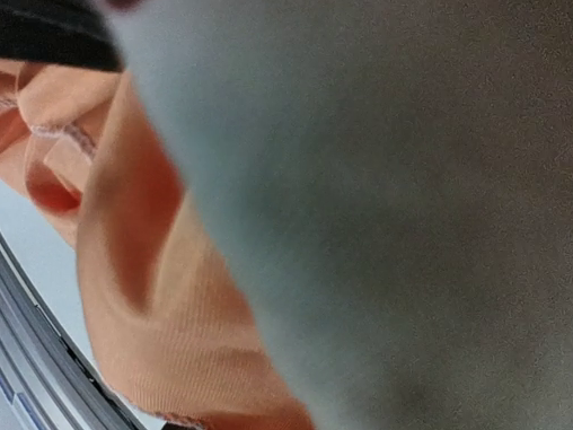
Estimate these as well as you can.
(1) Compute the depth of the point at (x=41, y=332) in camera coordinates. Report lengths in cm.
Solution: 26.4
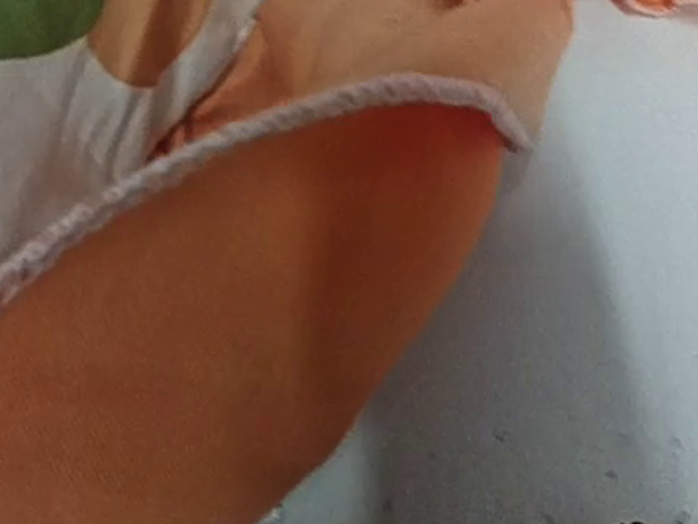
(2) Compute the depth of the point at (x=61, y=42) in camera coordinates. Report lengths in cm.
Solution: 8.9
